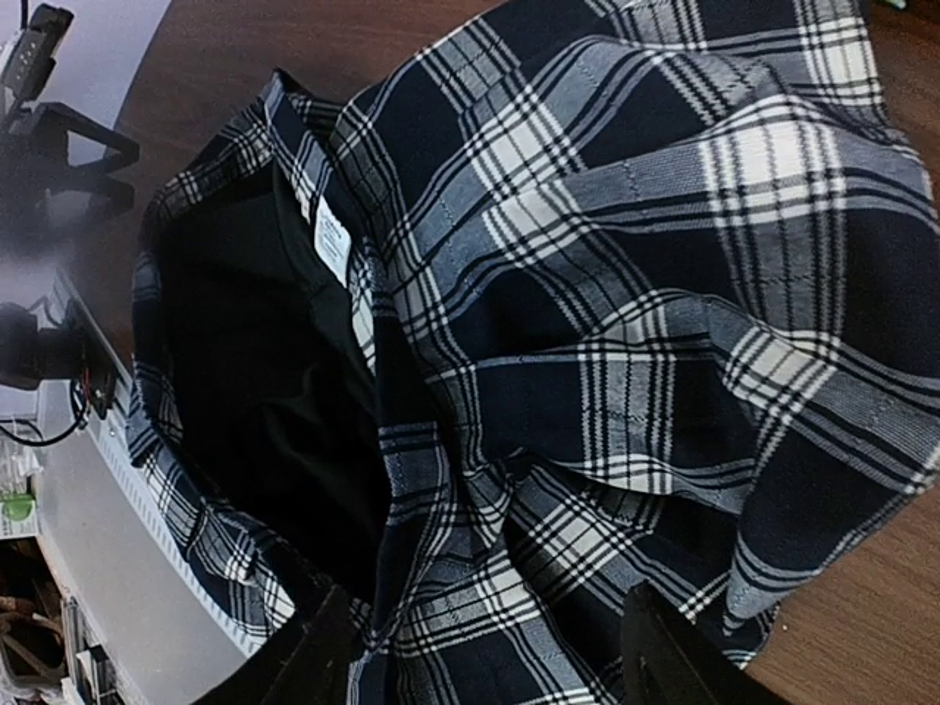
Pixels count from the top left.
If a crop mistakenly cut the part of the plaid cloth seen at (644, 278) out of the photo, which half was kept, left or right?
left
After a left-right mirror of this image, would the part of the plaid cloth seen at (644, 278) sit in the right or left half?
left
